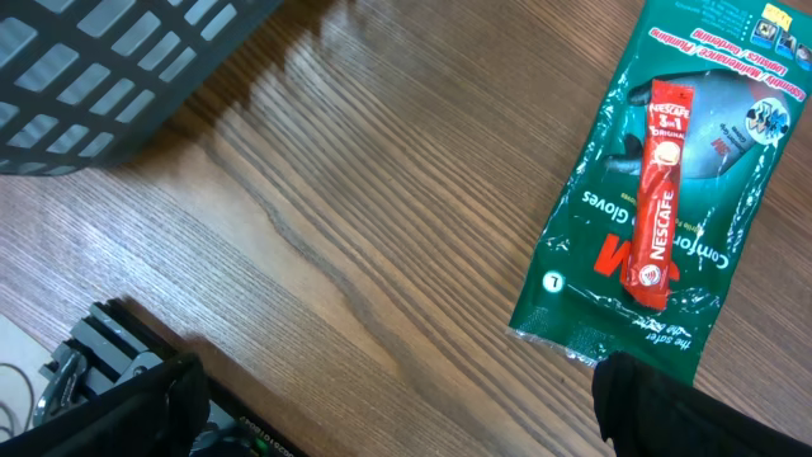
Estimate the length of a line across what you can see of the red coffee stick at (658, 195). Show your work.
Physical size ~ 15.4 cm
Edge pixels: (642, 303), (676, 85)
Size in the image = sqrt((676 - 642)**2 + (303 - 85)**2) = 221 px
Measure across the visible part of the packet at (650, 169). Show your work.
Physical size ~ 12.8 cm
Edge pixels: (586, 143), (755, 212)
Size in the image = sqrt((755 - 586)**2 + (212 - 143)**2) = 183 px
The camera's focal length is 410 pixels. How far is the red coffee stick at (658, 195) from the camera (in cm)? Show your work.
Depth = focal length * physical size / size in the image = 410 * 15.4 / 221 = 28.6 cm
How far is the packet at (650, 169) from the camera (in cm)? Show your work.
Depth = focal length * physical size / size in the image = 410 * 12.8 / 183 = 28.7 cm
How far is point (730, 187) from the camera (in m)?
0.28
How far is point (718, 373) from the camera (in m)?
0.30
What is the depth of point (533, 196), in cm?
30.1
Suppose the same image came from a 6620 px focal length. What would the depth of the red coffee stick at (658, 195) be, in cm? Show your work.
Depth = focal length * physical size / size in the image = 6620 * 15.4 / 221 = 461.3 cm
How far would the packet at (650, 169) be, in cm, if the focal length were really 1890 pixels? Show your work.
Depth = focal length * physical size / size in the image = 1890 * 12.8 / 183 = 132.2 cm
